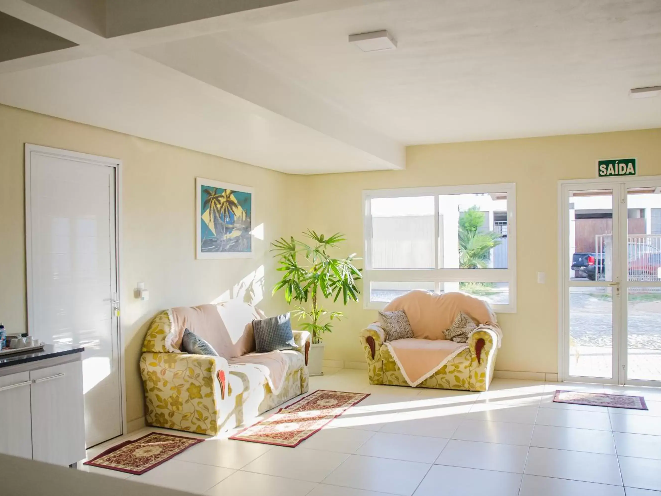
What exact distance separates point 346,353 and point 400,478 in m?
3.53

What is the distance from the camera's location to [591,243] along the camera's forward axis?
623cm

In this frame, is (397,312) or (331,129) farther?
(397,312)

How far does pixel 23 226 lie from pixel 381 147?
3515 millimetres

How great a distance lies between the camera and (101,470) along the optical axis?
12.8 ft

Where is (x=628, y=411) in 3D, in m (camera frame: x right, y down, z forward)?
(2.59, 1.43, 5.07)

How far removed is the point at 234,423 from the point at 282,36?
9.91 ft

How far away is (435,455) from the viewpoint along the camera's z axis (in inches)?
161

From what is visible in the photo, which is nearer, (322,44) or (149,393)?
(322,44)

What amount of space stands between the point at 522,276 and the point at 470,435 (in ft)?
8.11

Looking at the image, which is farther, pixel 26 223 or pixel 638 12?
pixel 26 223

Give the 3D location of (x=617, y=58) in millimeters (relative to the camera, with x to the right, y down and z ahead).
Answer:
(1838, -1215, 3731)

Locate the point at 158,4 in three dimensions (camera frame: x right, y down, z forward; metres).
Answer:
(-0.72, -1.02, 2.42)

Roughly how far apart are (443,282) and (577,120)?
2292 millimetres

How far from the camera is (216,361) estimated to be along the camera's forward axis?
453 centimetres

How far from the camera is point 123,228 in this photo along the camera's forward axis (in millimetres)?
4697

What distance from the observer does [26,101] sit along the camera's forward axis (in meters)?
3.66

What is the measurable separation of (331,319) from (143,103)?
3904 millimetres

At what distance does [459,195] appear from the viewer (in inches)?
266

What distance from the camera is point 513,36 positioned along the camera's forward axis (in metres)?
3.30

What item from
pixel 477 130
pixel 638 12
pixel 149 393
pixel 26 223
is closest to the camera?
pixel 638 12

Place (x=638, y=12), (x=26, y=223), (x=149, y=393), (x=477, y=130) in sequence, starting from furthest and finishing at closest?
(x=477, y=130)
(x=149, y=393)
(x=26, y=223)
(x=638, y=12)

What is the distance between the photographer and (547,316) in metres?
6.34
